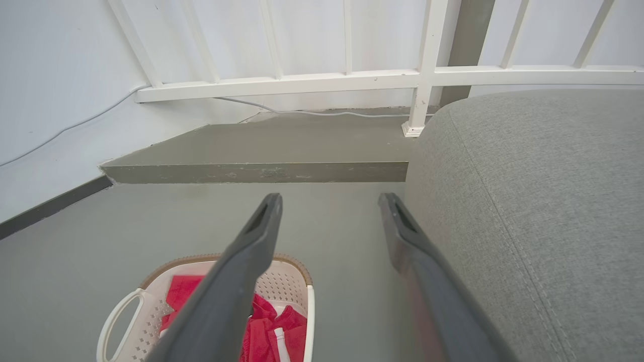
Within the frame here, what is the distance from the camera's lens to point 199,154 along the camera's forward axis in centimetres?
77.7

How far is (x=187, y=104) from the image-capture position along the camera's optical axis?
84.8 centimetres

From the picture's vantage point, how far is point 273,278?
17.21 inches

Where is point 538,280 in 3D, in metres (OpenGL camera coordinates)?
(0.154, -0.071, -0.171)

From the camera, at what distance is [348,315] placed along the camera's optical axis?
1.480 feet

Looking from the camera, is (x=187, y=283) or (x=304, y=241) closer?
(x=187, y=283)

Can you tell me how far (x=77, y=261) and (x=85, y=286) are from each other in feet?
0.329

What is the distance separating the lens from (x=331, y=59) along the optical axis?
2.829 feet

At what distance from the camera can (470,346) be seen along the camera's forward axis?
0.053 m

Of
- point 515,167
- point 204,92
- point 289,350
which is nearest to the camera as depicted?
point 515,167

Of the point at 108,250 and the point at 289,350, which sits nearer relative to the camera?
the point at 289,350

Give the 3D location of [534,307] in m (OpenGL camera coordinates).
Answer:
(0.145, -0.088, -0.164)

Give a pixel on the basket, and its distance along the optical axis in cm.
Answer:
(146, 307), 38.1 cm

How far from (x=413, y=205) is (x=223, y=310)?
0.362m

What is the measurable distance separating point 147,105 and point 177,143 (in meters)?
0.146

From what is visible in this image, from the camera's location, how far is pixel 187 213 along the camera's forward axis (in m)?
0.691

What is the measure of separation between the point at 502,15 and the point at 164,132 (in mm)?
1124

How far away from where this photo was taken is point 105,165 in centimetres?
77.4
